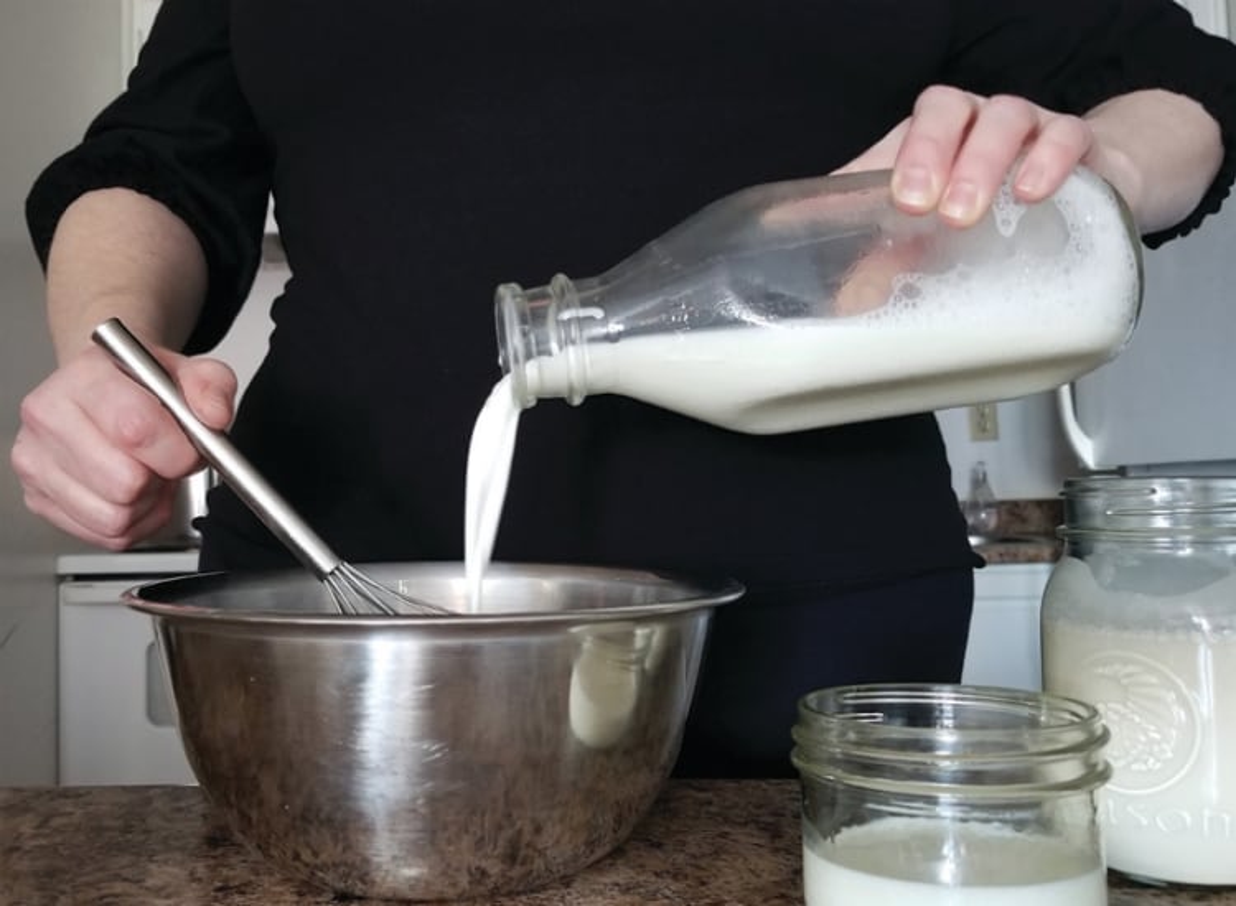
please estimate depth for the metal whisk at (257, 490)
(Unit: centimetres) 70.1 centimetres
